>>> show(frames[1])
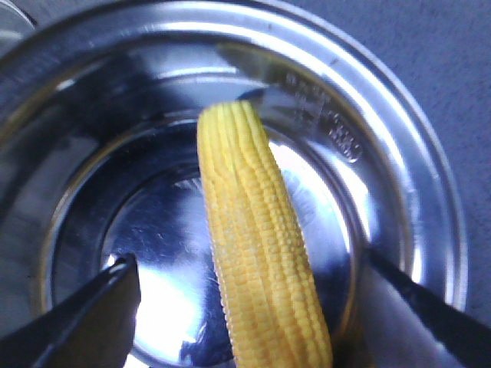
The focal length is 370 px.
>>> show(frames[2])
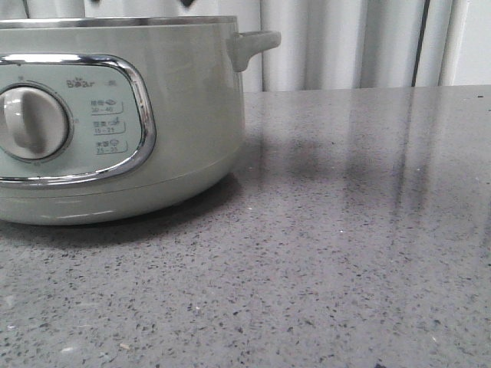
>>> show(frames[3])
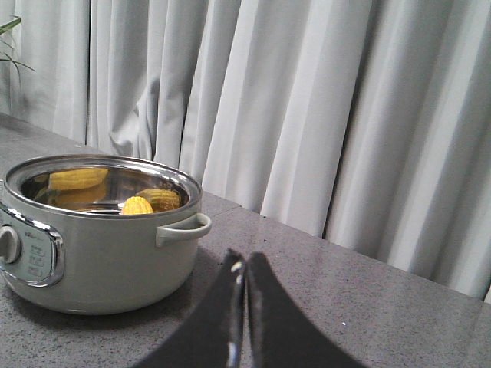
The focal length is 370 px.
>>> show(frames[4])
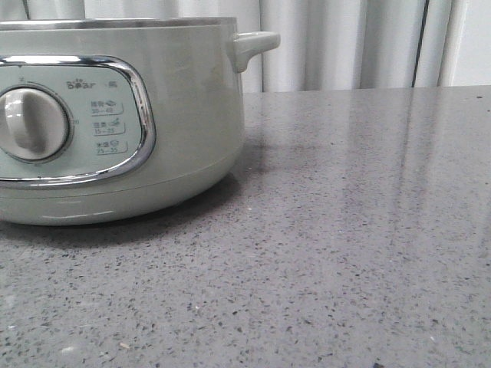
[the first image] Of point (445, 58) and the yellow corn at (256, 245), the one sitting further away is point (445, 58).
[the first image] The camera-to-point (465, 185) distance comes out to 11.9 inches.
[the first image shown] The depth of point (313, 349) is 6.4 inches.
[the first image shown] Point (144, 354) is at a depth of 8.9 inches.
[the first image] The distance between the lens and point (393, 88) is 6.7 inches.
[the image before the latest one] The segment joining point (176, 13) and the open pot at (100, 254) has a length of 26.6 inches.
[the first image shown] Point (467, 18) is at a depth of 14.3 inches.
